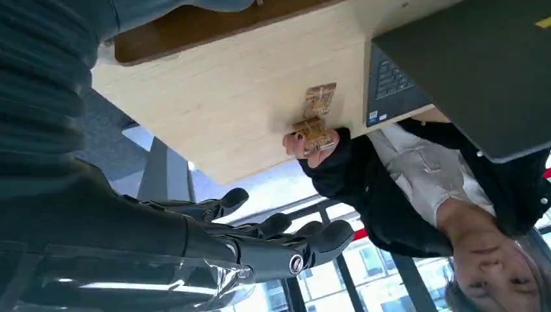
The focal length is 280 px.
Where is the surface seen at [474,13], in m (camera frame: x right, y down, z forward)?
(0.247, -0.181, 0.347)

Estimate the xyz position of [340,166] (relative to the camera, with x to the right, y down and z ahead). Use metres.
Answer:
(0.149, 0.018, 0.654)

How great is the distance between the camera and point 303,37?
36.5cm

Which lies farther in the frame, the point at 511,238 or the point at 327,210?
the point at 327,210

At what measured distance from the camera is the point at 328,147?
0.545 meters

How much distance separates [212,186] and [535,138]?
2369mm

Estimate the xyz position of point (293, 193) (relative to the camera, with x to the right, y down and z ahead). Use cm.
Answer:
(19.3, 38.9, 312.8)

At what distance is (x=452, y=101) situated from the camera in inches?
10.58

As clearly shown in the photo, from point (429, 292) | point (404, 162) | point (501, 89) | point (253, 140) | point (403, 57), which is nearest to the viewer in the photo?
point (501, 89)

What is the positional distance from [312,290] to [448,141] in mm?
3110

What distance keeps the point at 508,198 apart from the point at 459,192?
0.095 meters

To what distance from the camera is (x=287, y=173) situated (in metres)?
2.595

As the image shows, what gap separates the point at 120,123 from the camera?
144.1 cm

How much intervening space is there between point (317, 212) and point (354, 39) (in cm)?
335.2

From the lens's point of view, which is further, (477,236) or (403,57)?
(477,236)

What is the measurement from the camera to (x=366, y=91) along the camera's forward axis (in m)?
0.520

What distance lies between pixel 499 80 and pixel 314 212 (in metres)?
3.445

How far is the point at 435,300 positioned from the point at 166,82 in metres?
3.524

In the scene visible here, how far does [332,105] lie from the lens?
52.9cm

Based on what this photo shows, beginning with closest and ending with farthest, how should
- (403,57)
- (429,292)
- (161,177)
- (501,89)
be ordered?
(501,89) → (403,57) → (161,177) → (429,292)

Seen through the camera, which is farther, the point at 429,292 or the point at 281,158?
the point at 429,292

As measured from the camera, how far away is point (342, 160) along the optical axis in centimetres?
62.4

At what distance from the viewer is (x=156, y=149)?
4.640ft
